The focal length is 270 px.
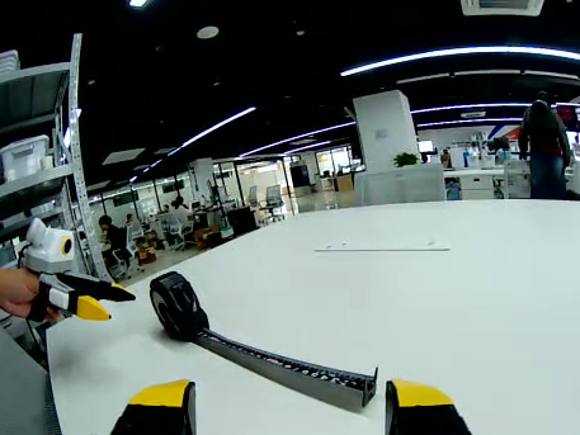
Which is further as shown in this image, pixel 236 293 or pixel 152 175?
pixel 152 175

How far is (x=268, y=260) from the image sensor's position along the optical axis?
1.970 feet

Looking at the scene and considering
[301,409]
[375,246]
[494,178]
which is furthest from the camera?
[494,178]

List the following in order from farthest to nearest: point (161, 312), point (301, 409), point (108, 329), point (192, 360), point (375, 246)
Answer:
point (375, 246) → point (108, 329) → point (161, 312) → point (192, 360) → point (301, 409)

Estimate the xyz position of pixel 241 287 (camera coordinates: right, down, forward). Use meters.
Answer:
(-0.088, 0.125, 0.467)

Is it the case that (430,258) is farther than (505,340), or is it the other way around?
(430,258)

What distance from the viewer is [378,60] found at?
3380 mm

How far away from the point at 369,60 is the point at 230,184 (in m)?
3.457

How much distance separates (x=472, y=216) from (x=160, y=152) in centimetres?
569.5

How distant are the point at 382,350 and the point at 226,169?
5354 mm

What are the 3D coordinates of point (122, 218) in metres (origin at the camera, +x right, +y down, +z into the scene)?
(-3.470, -0.093, 4.822)

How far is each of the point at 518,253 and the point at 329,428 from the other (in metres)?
0.420

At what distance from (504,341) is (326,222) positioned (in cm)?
77.9

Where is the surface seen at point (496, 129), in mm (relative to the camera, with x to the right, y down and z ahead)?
(4712, -2259, 4634)

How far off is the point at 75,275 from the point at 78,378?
0.511 ft

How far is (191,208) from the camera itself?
519.4 centimetres

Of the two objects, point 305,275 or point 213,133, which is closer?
point 305,275

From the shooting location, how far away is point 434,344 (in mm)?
202

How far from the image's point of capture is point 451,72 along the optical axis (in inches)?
151.12

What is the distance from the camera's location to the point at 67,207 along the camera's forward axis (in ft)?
4.098

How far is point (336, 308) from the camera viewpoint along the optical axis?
0.317 metres

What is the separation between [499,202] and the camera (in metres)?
0.748

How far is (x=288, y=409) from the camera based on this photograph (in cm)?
16.8
